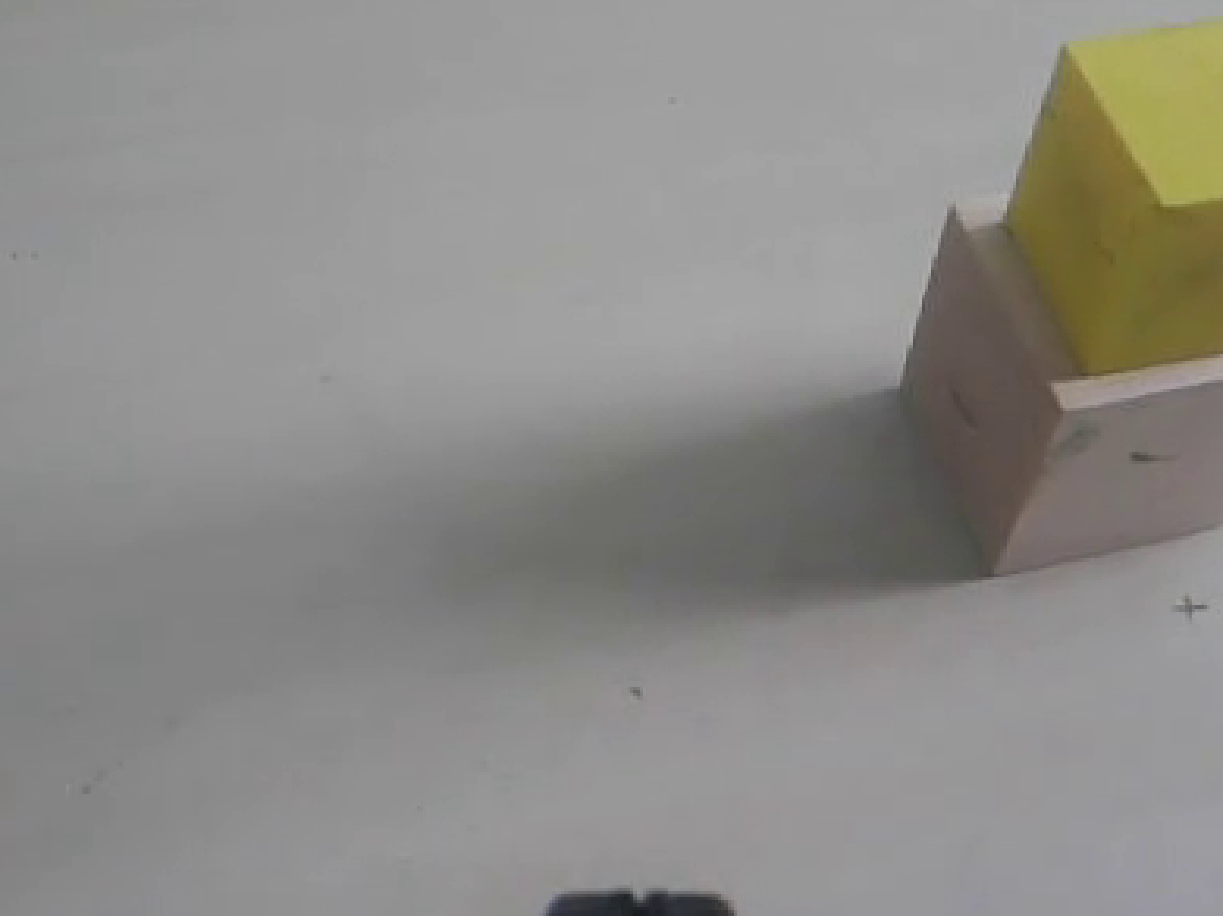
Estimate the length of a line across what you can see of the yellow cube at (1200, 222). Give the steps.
Real size ~ 8.2 cm
Edges: (1169, 30), (1222, 351)
Apparent size = sqrt((1222 - 1169)**2 + (351 - 30)**2) = 325 px
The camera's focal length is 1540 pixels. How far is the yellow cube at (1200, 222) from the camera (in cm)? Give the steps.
Distance from the camera = focal length * real size / apparent size = 1540 * 8.2 / 325 = 38.9 cm
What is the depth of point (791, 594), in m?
0.461
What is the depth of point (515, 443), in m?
0.489
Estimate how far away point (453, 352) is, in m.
0.509
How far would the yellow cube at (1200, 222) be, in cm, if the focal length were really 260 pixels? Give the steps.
Distance from the camera = focal length * real size / apparent size = 260 * 8.2 / 325 = 6.6 cm
